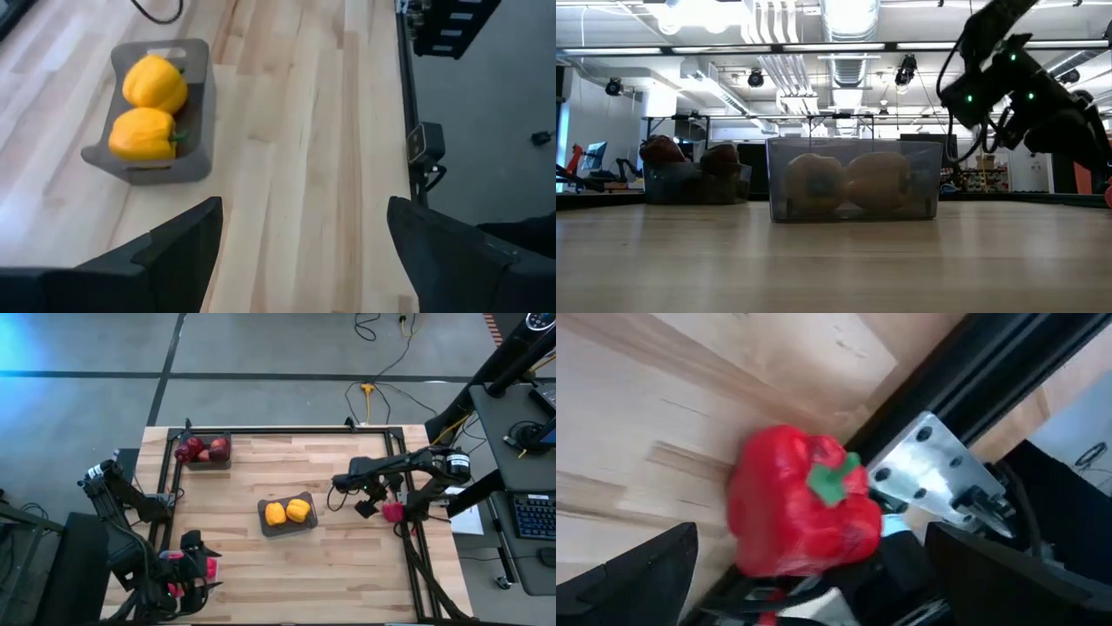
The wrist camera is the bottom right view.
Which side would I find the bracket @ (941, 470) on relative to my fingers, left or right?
right
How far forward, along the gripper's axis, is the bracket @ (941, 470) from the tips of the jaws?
11.0 cm
